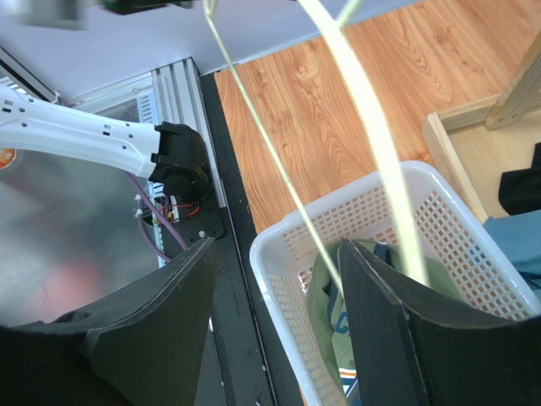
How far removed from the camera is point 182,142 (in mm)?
509

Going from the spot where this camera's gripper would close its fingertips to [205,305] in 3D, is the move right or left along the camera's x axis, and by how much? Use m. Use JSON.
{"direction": "left", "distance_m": 0.026}

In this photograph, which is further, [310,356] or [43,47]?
[43,47]

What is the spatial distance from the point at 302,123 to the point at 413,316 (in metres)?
0.602

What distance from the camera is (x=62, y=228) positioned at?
2.167 ft

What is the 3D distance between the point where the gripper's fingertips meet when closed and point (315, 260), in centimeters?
40.3

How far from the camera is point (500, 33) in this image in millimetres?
636

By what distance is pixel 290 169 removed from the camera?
616 millimetres

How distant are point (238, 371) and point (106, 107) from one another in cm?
57.9

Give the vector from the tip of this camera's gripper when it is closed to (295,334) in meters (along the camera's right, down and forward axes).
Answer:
(0.026, 0.138, 0.278)

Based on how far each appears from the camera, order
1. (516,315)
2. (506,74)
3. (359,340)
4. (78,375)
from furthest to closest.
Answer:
(506,74) → (516,315) → (359,340) → (78,375)

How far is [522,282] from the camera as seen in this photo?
1.260 ft

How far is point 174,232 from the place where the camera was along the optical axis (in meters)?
0.583

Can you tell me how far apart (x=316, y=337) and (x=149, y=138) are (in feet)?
1.141

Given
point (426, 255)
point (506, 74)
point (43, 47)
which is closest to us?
point (426, 255)

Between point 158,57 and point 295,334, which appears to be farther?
point 158,57

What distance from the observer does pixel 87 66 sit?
72.1 cm

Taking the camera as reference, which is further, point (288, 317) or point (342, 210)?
point (342, 210)

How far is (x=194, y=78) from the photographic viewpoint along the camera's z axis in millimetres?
735

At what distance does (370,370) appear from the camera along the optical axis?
9.8 cm

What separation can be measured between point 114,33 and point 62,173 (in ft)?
0.933

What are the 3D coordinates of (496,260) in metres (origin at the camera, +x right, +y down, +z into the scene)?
(0.254, 0.064, 0.399)

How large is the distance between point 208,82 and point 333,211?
417 mm

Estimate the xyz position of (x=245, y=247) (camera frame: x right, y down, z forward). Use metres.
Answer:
(-0.039, 0.071, 0.582)

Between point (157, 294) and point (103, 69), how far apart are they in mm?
775

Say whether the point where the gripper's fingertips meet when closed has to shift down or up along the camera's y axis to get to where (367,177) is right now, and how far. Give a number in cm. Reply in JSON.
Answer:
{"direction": "up", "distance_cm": 4.9}

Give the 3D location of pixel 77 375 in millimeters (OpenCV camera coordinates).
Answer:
(-29, 26, 55)
